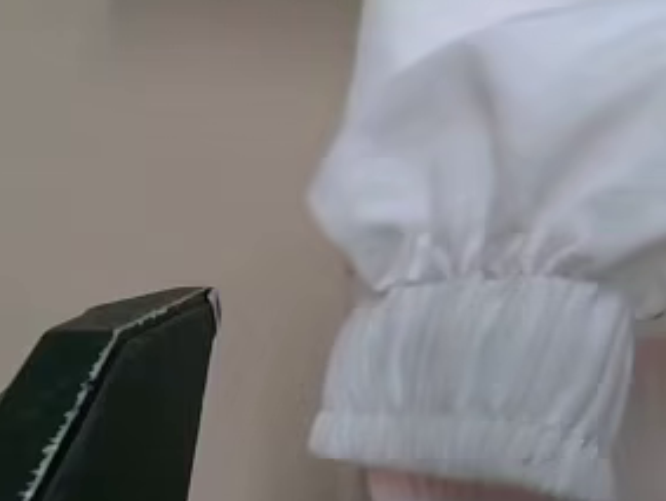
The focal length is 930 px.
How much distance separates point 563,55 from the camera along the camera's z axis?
11.1 centimetres

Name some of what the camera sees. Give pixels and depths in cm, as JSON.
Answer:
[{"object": "gathered waistband", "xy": [485, 391], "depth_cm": 10.7}]

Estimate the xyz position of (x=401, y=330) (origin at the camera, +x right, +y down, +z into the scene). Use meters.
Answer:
(0.008, 0.009, 0.111)

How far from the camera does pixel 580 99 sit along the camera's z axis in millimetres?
106

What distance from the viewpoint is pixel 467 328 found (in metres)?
0.10

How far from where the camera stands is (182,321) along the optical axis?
0.304 feet

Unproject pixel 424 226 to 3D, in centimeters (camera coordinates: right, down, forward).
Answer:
(1.1, -0.3, 11.1)

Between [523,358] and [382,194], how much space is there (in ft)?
0.09

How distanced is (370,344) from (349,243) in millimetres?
13

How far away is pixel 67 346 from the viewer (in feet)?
0.25

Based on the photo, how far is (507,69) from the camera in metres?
0.11

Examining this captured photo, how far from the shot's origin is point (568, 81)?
0.11m

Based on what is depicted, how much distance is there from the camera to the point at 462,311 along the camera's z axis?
106mm

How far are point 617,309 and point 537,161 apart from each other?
0.02 meters
